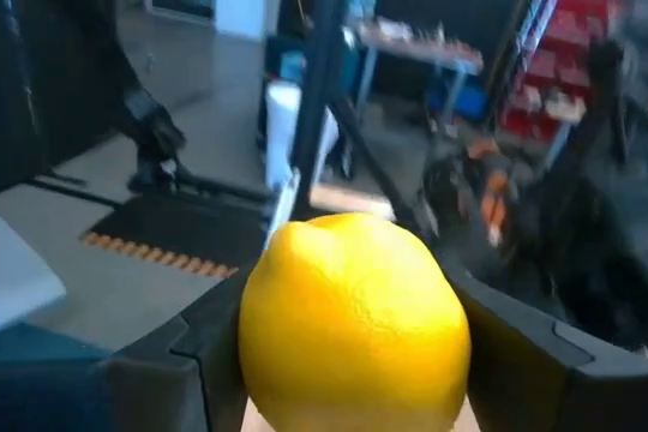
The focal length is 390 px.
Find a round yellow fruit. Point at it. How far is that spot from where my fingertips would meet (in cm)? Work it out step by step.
Where the fingertips would meet: at (354, 285), depth ~ 10.9 cm
Round yellow fruit: at (351, 324), depth ~ 7.1 cm
Forward = object depth - fingertip depth = 7.1 - 10.9 = -3.8 cm
Right of the fingertips ~ -0.4 cm
Down from the fingertips ~ 0.1 cm
Straight-line distance = sqrt(forward**2 + right**2 + down**2) = sqrt((-3.8)**2 + (-0.4)**2 + 0.1**2) = 3.8 cm
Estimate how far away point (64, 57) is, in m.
2.021
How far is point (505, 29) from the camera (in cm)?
328.9
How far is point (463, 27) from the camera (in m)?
3.366
